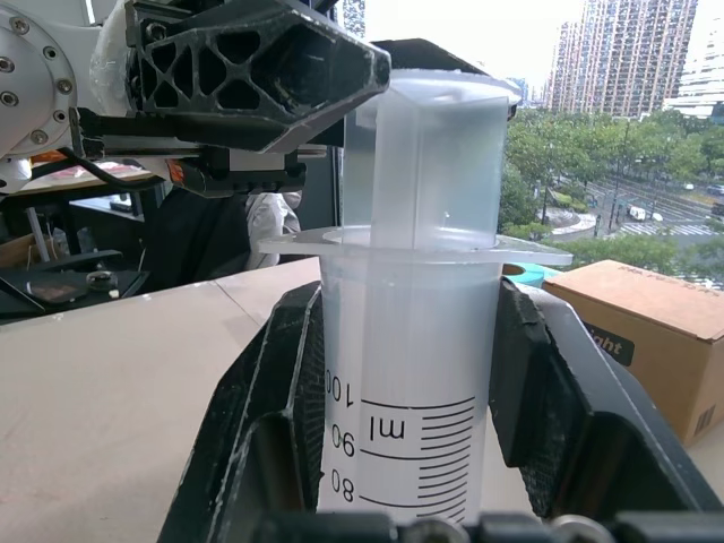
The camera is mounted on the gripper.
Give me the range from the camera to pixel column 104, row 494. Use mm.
About 279 mm.
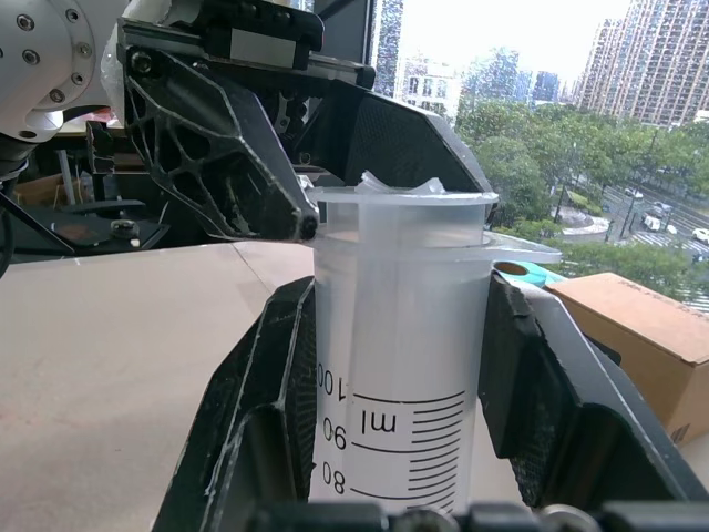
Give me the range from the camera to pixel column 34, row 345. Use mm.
About 387 mm.
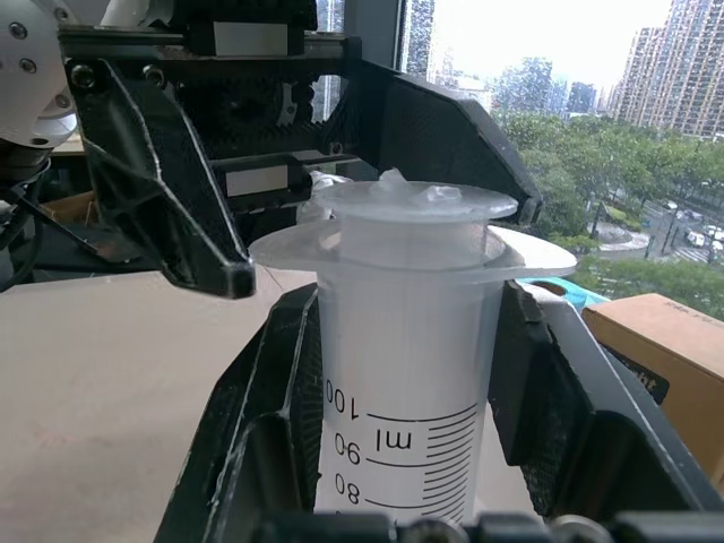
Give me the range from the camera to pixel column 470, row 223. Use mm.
About 77 mm.
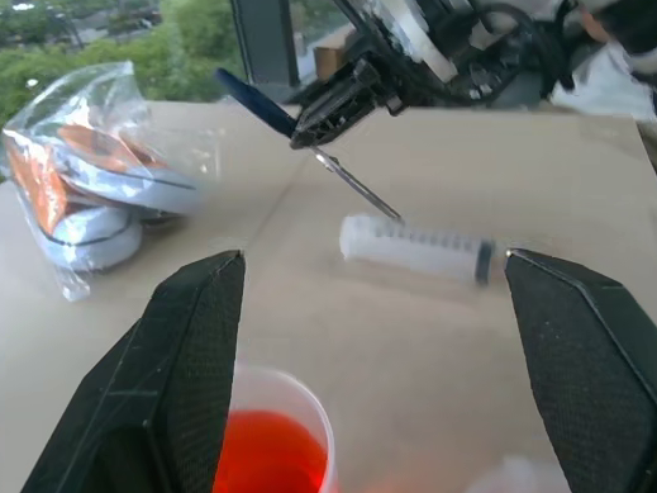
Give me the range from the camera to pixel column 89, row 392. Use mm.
About 63 mm.
